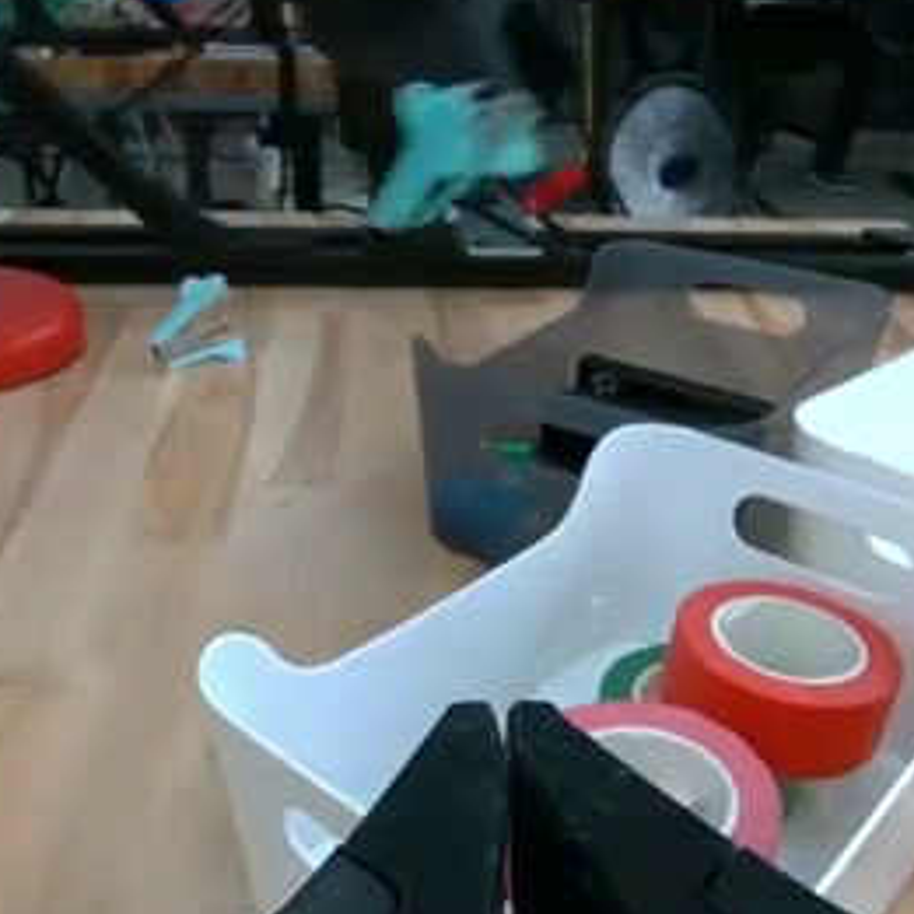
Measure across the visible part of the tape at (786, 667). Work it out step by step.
Real size ≈ 5.4 cm
Edges: (675, 643), (887, 714)
Apparent size = √((887 − 675)² + (714 − 643)²) = 224 px
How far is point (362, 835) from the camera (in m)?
0.078
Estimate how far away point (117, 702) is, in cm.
36.9
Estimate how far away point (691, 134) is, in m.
3.317
